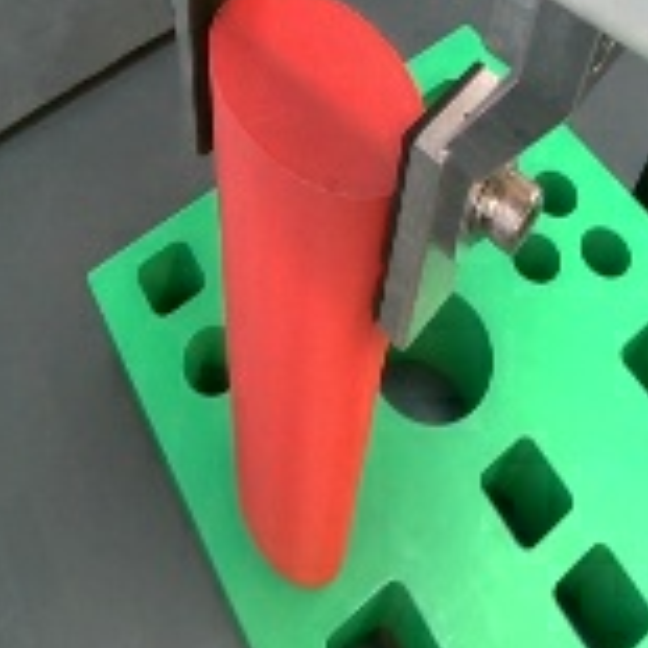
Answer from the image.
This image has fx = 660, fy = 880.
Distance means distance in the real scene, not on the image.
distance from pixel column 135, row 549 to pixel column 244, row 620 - 3.2 in
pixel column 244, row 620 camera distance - 9.1 in
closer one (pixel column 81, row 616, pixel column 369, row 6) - Pixel column 81, row 616
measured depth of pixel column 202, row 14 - 5.5 in
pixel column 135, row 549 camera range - 11.4 in
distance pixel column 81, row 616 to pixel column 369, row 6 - 13.2 in
